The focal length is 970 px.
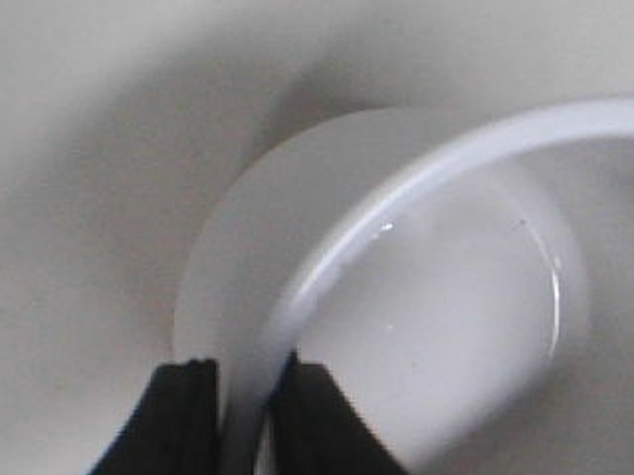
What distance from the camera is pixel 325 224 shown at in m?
0.107

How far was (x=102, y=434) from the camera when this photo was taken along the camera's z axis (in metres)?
0.199

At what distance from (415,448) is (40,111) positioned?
103mm

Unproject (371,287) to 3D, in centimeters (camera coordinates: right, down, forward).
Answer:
(1.1, 1.0, 19.9)

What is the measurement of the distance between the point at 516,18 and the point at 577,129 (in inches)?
4.59

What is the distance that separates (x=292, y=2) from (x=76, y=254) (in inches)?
2.77

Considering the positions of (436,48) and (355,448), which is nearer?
(355,448)

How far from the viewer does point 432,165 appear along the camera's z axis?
107mm

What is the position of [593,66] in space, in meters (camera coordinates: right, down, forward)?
(0.062, -0.039, 0.226)

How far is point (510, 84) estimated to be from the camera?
0.221 metres

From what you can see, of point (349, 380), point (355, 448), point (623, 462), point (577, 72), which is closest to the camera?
point (355, 448)

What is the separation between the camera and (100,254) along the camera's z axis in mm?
198

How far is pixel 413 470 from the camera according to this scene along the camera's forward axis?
202 mm

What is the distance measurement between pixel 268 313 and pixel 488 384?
106 millimetres

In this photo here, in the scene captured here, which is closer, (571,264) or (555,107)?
(555,107)

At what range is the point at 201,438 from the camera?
0.333 ft

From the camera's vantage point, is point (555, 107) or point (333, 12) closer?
point (555, 107)

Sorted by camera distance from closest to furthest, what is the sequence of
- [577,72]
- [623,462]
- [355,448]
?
[355,448], [623,462], [577,72]

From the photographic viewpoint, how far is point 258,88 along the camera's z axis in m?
0.206

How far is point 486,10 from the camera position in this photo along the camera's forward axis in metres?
0.219

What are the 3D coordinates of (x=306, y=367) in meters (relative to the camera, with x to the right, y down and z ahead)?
(-0.001, 0.015, 0.117)

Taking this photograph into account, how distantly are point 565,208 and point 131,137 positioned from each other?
0.088 meters

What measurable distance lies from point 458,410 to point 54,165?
0.097 meters
